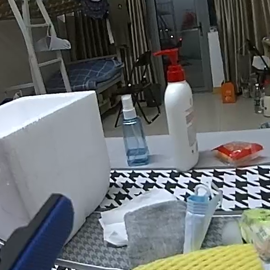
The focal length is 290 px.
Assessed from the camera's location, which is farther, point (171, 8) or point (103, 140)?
point (171, 8)

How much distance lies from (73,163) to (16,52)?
3331 millimetres

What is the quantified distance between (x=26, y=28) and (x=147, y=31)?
2391mm

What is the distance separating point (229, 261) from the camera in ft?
0.71

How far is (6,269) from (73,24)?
14.648 feet

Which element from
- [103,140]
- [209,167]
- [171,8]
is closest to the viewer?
[103,140]

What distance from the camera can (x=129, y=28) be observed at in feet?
12.66

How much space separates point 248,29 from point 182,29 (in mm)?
959

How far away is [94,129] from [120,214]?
0.12 m

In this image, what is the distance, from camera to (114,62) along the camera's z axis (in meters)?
3.79

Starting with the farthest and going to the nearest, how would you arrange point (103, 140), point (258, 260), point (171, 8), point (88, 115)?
point (171, 8) → point (103, 140) → point (88, 115) → point (258, 260)

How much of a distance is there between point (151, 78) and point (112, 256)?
12.176ft

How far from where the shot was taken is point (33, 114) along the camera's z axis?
0.46m

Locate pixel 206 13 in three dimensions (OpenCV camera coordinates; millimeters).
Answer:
(971, -1711, 3670)

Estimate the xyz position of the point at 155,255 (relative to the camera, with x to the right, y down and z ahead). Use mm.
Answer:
(16, 122, 272)

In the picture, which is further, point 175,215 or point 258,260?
point 175,215

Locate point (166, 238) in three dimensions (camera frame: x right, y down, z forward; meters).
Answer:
(0.029, 0.107, 0.281)

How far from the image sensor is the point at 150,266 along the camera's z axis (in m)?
0.24

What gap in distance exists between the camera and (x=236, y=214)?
0.34m

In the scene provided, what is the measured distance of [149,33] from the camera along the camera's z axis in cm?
393.5

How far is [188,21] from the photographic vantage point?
379.3 cm

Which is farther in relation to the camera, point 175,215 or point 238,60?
point 238,60

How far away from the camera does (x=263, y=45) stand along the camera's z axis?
3300 mm
